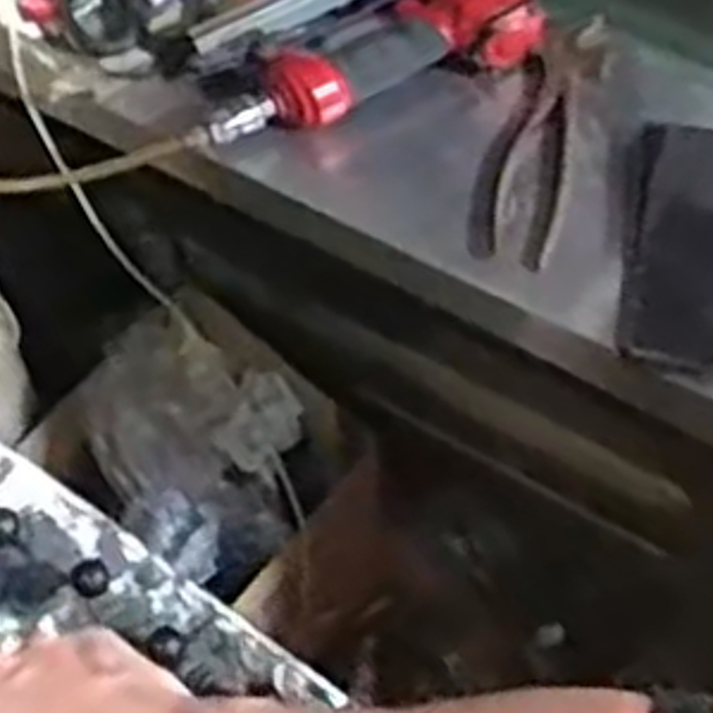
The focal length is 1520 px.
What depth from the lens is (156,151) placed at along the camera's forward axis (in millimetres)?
865

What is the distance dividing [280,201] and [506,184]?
12.6 centimetres

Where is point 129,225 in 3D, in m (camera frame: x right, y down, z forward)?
(-0.188, -0.109, 1.249)

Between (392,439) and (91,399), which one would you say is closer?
(91,399)

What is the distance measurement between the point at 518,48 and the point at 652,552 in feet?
1.736

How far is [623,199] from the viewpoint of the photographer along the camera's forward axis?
80.0 centimetres

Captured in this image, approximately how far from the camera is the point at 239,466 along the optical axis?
114.2 cm

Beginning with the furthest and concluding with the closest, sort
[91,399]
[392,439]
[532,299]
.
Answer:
[392,439]
[91,399]
[532,299]

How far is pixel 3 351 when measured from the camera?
103.9cm

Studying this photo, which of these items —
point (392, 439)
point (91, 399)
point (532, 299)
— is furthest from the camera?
point (392, 439)

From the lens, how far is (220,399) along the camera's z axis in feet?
3.792

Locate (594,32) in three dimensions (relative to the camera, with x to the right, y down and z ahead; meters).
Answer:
(0.135, -0.183, 0.849)

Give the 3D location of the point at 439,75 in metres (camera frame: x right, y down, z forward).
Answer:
(0.047, -0.159, 0.851)

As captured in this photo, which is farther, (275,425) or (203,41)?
(275,425)

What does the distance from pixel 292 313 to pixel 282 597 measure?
26.1 centimetres

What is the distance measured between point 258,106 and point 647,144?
8.28 inches

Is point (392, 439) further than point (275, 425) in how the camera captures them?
Yes

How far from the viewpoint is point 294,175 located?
84.2 cm

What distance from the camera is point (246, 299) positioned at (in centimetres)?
127.7

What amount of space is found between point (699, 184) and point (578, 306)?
9.0 cm

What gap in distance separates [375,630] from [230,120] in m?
0.567

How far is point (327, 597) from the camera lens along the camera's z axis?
124.3 centimetres

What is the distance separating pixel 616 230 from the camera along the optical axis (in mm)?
794
